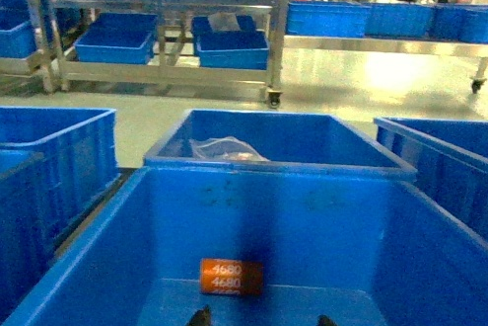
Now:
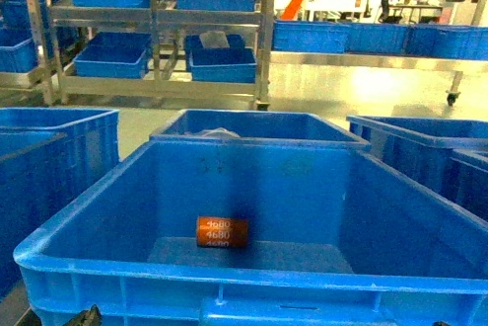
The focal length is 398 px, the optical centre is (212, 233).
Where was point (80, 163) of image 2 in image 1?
[67, 179]
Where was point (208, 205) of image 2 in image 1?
[214, 243]
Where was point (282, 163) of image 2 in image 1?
[306, 195]
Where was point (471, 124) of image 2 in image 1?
out of view
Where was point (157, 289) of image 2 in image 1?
out of view
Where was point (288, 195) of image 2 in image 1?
[312, 232]
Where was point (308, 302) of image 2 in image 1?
out of view
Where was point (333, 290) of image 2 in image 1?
out of view
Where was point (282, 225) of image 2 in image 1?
[304, 267]
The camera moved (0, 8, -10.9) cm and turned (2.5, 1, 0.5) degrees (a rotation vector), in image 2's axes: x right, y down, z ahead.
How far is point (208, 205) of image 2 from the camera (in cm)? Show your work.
Match in image 1: (214, 243)
Lens distortion: small
With the camera's turn undone = (214, 243) rotated by (-2.5, -1, -0.5) degrees = (207, 260)
Parallax in y = 260 − 205 = 55 px
Pixels from centre = 260 − 233 = 27 px
Depth = (focal length × move down − pixels from centre × move ahead) / parallax = (398 × 8 − 27 × (-10.9)) / 55 = (3184 − (-294.3)) / 55 = 3478.3 / 55 = 63.2 cm
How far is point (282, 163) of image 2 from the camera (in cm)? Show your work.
Match in image 1: (306, 195)
Lens distortion: small
With the camera's turn undone = (306, 195) rotated by (-2.5, -1, -0.5) degrees = (298, 212)
Parallax in y = 212 − 163 = 49 px
Pixels from centre = 212 − 233 = -21 px
Depth = (focal length × move down − pixels from centre × move ahead) / parallax = (398 × 8 − (-21) × (-10.9)) / 49 = (3184 − 228.9) / 49 = 2955.1 / 49 = 60.3 cm
